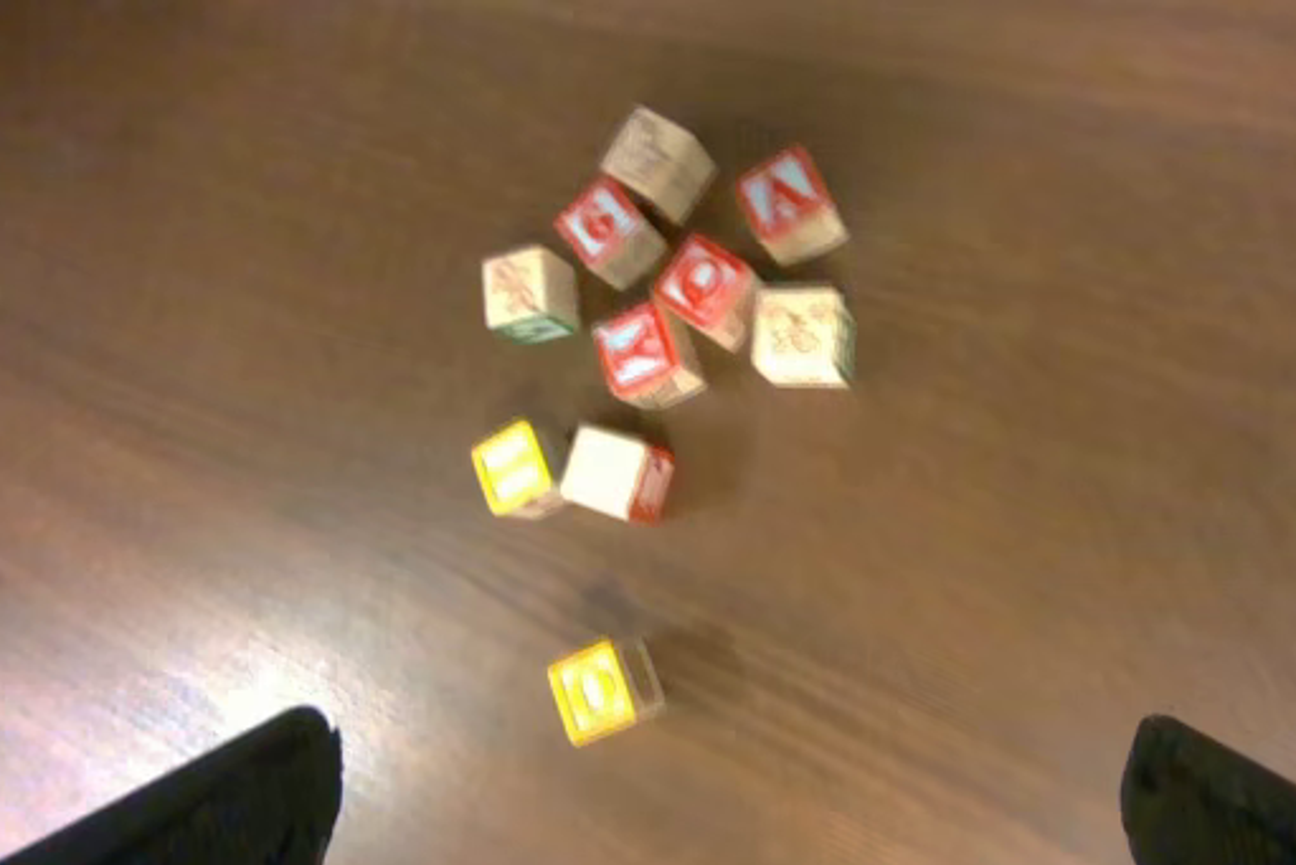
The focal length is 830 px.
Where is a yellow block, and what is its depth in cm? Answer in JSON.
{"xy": [587, 673], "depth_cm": 31.6}
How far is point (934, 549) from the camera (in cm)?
31.4
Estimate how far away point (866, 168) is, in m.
0.347
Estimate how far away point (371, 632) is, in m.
0.385
